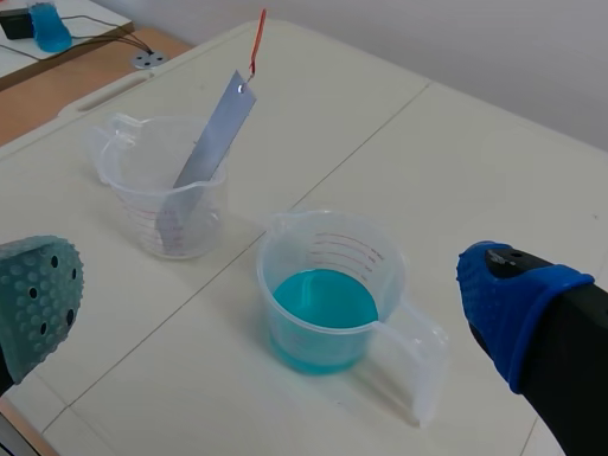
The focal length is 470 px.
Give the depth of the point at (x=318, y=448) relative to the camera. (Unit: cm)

From where the picture was taken, the point at (x=318, y=448) is about 29.4 centimetres away.

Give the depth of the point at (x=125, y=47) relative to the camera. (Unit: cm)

From where the picture was taken, the point at (x=125, y=47) is about 100.4 centimetres away.

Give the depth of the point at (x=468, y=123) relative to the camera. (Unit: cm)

From where the picture was taken, the point at (x=468, y=123) is about 53.6 centimetres away.

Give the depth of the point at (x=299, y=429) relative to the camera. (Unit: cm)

From where the picture was taken, the point at (x=299, y=429) is about 30.2 centimetres away.

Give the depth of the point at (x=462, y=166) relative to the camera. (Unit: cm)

From where the picture was taken, the point at (x=462, y=166) is about 48.7 centimetres away.

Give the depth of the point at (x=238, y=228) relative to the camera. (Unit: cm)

From where the picture was taken, the point at (x=238, y=228) is about 41.7 centimetres away.

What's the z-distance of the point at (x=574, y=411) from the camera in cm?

The point at (x=574, y=411) is at a depth of 7.7 centimetres.

